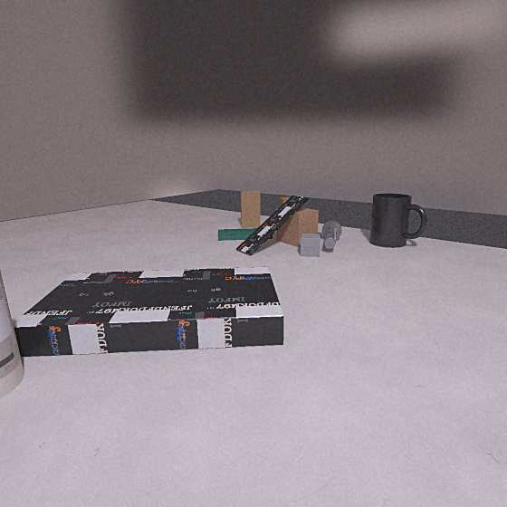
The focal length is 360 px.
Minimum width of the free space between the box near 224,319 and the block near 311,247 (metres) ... 0.154
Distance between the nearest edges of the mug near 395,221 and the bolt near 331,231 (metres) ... 0.052
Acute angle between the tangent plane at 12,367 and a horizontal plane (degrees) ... 89
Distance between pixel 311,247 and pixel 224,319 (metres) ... 0.308
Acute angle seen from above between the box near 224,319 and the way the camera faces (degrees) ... 86
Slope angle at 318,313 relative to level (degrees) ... 0
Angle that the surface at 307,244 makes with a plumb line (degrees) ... 0
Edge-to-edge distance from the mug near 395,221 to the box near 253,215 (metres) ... 0.247
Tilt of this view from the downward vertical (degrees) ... 73
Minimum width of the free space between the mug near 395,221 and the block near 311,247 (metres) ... 0.115
